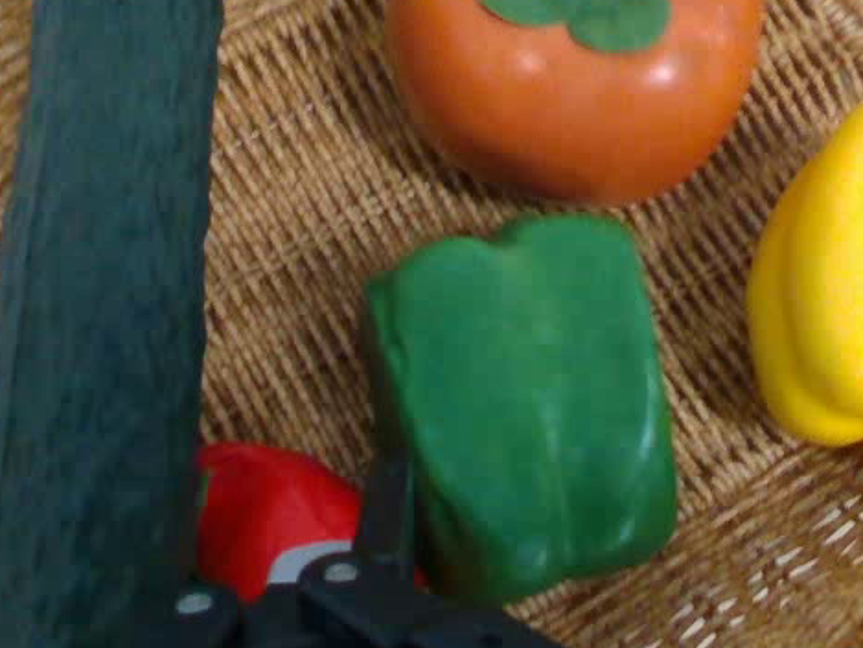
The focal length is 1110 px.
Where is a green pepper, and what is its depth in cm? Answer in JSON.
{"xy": [523, 400], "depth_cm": 23.1}
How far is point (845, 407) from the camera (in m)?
0.25
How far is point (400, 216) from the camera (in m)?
0.30
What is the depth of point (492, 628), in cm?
11.6
